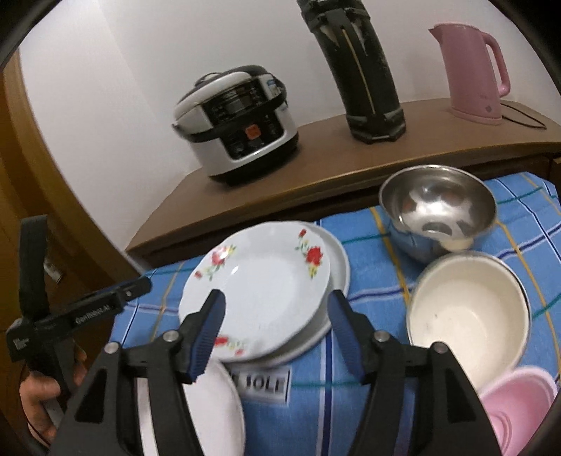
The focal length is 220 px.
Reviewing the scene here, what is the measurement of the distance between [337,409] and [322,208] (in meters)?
0.256

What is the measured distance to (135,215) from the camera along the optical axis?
18.96 inches

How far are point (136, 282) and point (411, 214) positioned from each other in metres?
0.296

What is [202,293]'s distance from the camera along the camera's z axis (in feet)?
0.808

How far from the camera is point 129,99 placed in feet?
1.525

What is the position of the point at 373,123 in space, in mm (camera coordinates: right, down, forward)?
(161, -186, 282)

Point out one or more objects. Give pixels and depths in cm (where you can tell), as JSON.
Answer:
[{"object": "brown counter", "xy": [316, 165], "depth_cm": 32.3}, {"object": "plain plate", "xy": [338, 267], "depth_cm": 21.7}, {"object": "cream bowl", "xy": [470, 316]}, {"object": "steel bowl", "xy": [438, 210], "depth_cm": 17.8}, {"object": "blue checked cloth", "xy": [372, 281], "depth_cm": 18.9}, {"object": "black flask", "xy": [365, 70], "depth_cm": 21.7}]

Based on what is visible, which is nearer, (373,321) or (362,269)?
(373,321)

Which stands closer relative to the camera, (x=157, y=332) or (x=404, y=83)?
(x=157, y=332)

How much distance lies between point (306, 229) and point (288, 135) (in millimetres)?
209

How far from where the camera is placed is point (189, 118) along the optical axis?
0.296m

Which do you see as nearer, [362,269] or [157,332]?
[362,269]

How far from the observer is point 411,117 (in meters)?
0.351

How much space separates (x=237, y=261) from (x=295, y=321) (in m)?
0.130

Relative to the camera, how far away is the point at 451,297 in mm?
128

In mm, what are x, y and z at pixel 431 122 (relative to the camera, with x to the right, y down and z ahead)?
(324, -241, 300)

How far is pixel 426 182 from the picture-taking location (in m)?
0.188

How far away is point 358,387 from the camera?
12.5cm
